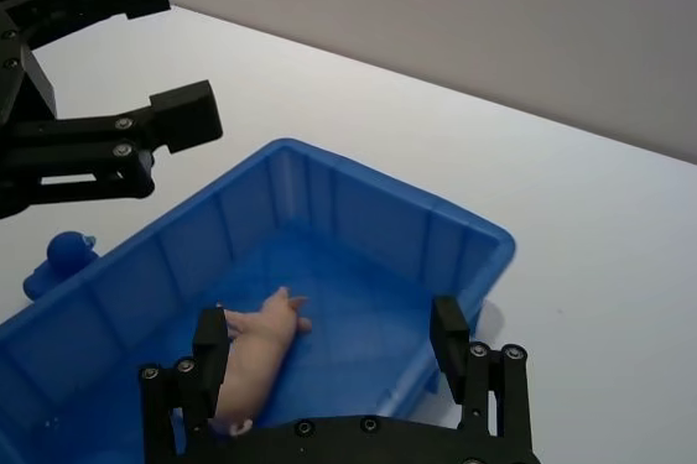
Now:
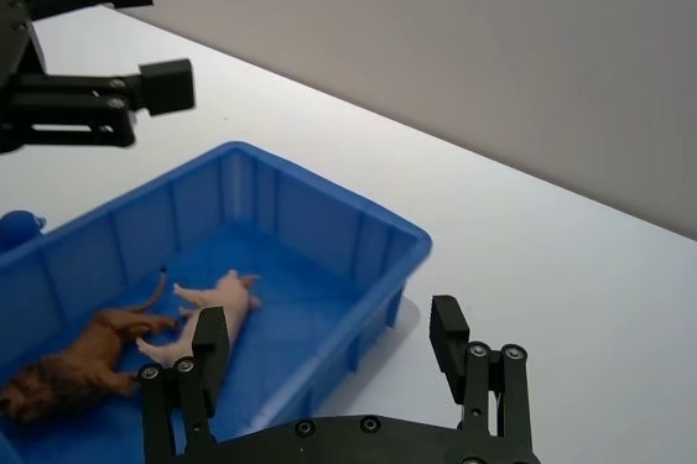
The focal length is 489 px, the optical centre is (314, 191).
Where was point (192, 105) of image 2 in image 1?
[218, 133]
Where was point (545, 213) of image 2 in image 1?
[642, 188]
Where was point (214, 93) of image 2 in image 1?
[260, 78]
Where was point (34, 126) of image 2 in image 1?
[41, 180]
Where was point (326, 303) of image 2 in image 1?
[395, 312]
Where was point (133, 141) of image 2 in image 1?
[152, 189]
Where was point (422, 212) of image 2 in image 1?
[496, 196]
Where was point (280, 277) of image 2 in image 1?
[343, 285]
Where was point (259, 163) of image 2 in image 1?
[311, 162]
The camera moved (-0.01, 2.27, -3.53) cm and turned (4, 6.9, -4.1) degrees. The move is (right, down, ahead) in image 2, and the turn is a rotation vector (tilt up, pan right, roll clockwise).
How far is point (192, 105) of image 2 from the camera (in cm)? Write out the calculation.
In image 1: (218, 133)
Lens distortion: small
With the camera's turn undone = (218, 133) rotated by (-4, -6.9, 4.1) degrees = (159, 157)
Parallax in y = 157 - 105 = 52 px
Pixels from centre = 157 - 191 = -34 px
Depth = (focal length * move down - pixels from centre * move ahead) / parallax = (489 * 2.27 - (-34) * (-3.53)) / 52 = (1110.03 - 120.02) / 52 = 990.01 / 52 = 19.0 cm
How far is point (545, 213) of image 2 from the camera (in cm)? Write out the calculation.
In image 1: (642, 188)
Lens distortion: small
With the camera's turn undone = (642, 188) rotated by (-4, -6.9, 4.1) degrees = (562, 241)
Parallax in y = 241 - 213 = 28 px
Pixels from centre = 241 - 191 = 50 px
Depth = (focal length * move down - pixels from centre * move ahead) / parallax = (489 * 2.27 - 50 * (-3.53)) / 28 = (1110.03 - (-176.5)) / 28 = 1286.53 / 28 = 45.9 cm
